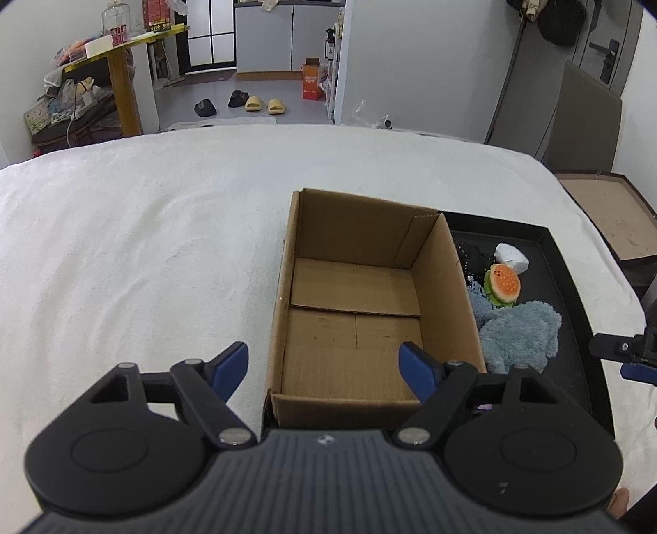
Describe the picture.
An empty open cardboard box sits on a white cloth beside a black tray holding a fluffy blue-grey item and a few small objects, with a black gripper in front and a room behind.

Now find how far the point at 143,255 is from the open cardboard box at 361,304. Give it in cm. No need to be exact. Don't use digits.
Thirty centimetres.

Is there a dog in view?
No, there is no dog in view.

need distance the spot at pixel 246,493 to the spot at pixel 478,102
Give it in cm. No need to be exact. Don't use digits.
One hundred ninety centimetres.

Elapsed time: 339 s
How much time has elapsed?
339 seconds

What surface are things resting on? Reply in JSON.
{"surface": "table or similar surface covered with a white cloth"}

